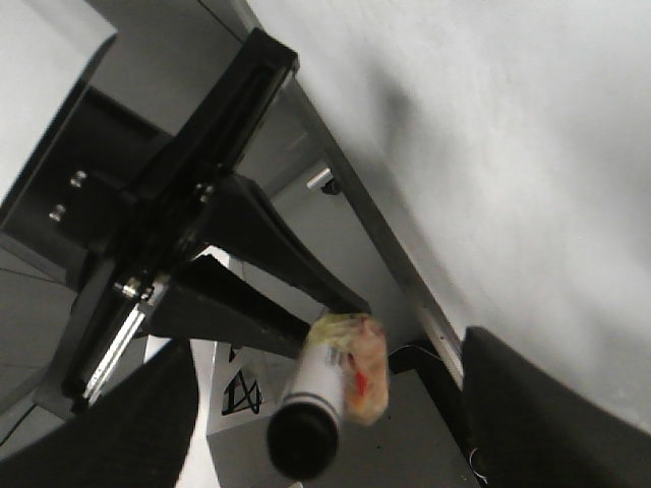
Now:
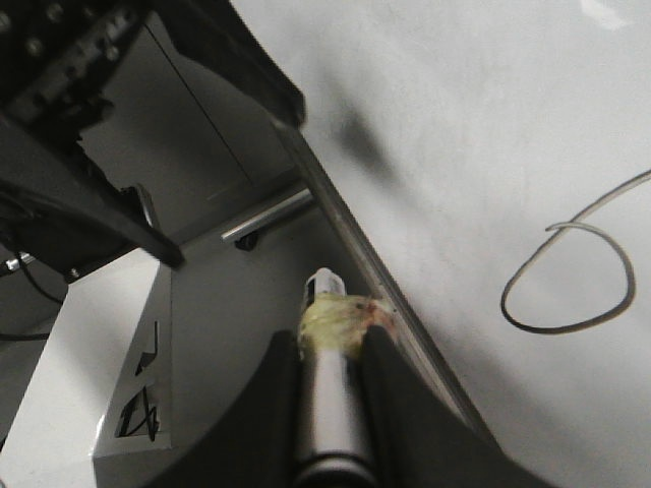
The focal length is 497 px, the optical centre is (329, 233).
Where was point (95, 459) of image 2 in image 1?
[208, 436]
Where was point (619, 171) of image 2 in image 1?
out of view
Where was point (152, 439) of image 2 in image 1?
[256, 412]
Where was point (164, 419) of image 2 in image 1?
[265, 391]
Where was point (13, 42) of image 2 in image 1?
moved
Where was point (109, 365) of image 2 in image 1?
[204, 356]
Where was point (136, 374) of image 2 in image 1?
[230, 360]
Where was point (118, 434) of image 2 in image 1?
[225, 410]
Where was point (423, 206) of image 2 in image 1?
[459, 231]
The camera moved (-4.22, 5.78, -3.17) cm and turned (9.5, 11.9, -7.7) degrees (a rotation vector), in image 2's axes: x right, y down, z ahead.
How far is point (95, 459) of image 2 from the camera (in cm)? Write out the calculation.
Same point in image 1: (208, 436)
Lens distortion: small
With the camera's turn undone = (208, 436) rotated by (-9.5, -11.9, 7.7) degrees = (36, 534)
Disparity in y = 534 - 459 = 75 px
Pixels from centre = 534 - 233 = 301 px
Depth = (focal length * move down - pixels from centre * move ahead) / disparity = (497 * 5.78 - 301 * (-3.17)) / 75 = (2872.66 - (-954.17)) / 75 = 3826.83 / 75 = 51.0 cm
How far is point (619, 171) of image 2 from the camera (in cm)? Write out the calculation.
Same point in image 1: out of view, so can't triangulate
Estimated depth: about 18.3 cm
